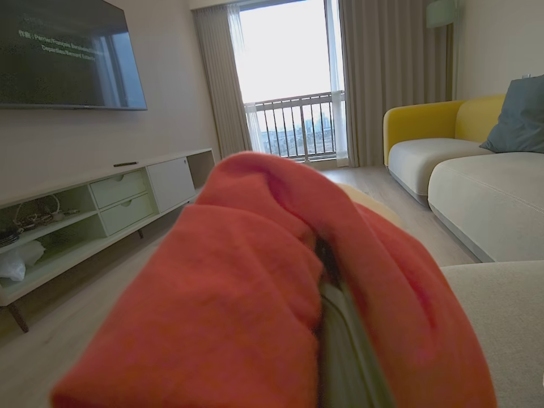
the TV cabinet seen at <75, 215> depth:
1.4 meters
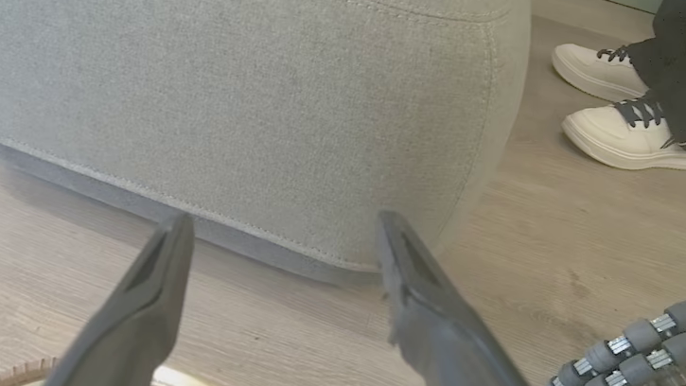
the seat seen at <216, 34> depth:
0.3 meters
